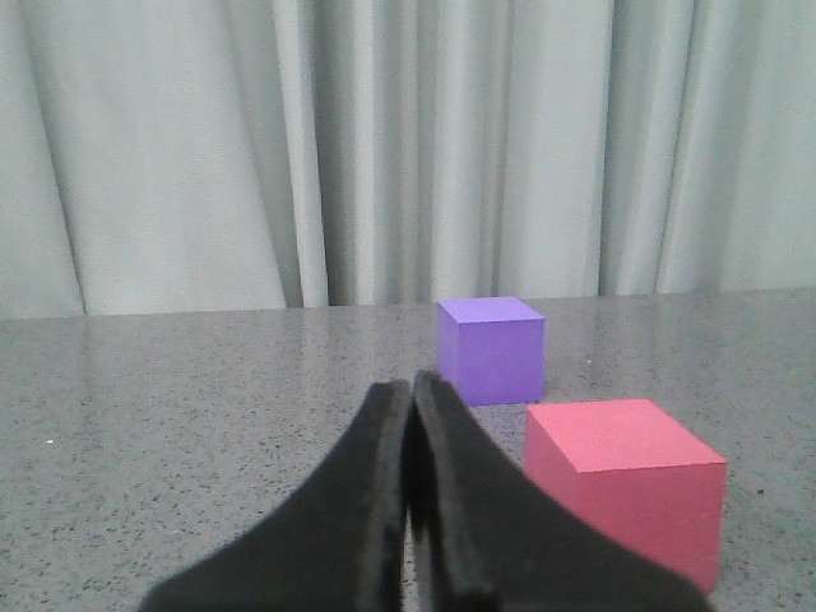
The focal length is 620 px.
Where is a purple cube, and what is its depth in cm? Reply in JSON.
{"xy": [488, 337], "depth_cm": 41.5}
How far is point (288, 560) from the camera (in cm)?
6.2
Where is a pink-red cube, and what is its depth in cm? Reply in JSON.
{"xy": [616, 459], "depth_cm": 24.0}
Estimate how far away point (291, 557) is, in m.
0.062
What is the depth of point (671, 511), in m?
0.240
